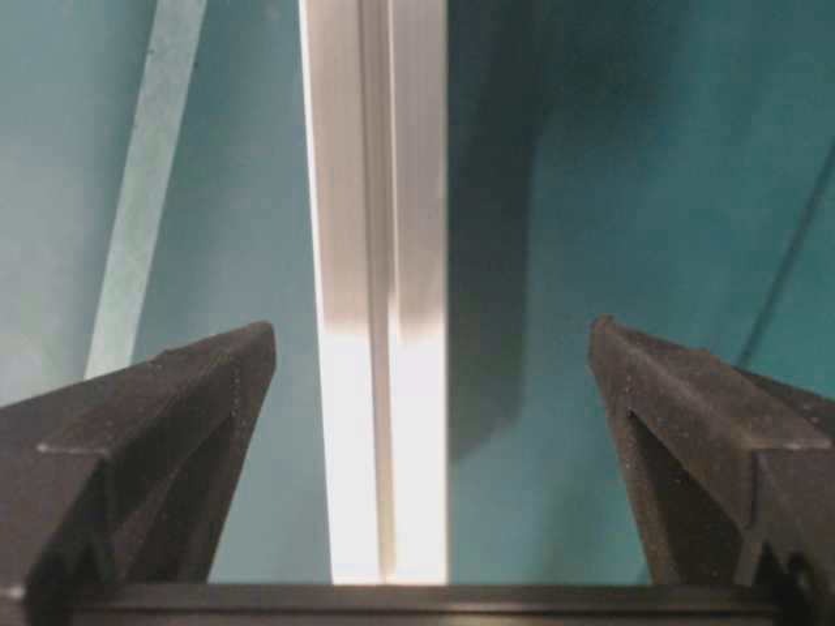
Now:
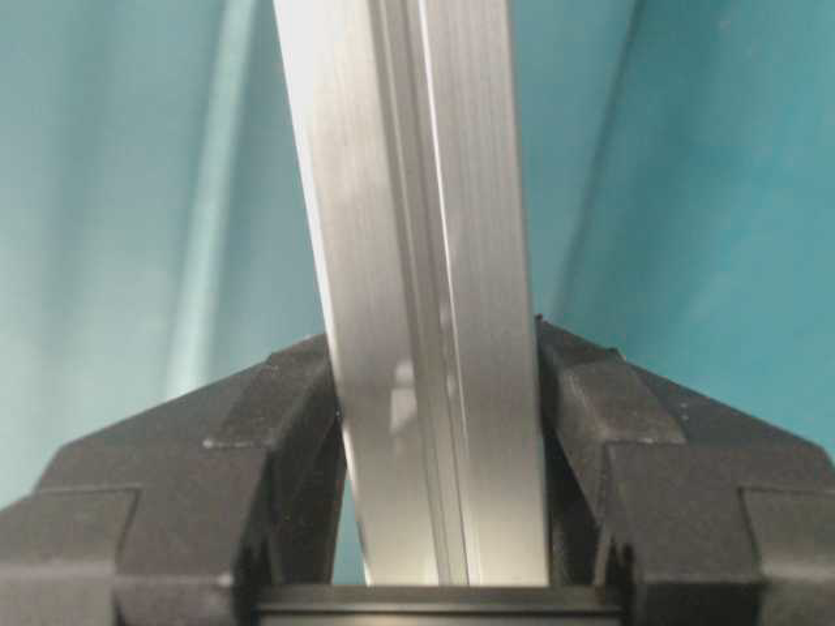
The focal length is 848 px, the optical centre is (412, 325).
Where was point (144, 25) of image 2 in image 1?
out of view
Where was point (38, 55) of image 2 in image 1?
out of view
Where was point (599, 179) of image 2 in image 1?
[816, 234]
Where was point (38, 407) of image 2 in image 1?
out of view
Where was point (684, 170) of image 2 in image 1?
out of view
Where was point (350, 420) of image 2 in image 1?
moved
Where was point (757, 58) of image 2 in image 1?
out of view
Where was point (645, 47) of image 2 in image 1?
out of view
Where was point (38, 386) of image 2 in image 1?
out of view
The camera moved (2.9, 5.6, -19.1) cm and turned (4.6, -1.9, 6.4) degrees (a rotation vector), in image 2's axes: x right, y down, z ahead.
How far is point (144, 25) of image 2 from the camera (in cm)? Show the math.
Match in image 1: out of view, so can't triangulate
Depth: about 40.2 cm
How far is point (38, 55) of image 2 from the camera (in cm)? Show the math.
Match in image 1: out of view, so can't triangulate
Depth: about 40.2 cm
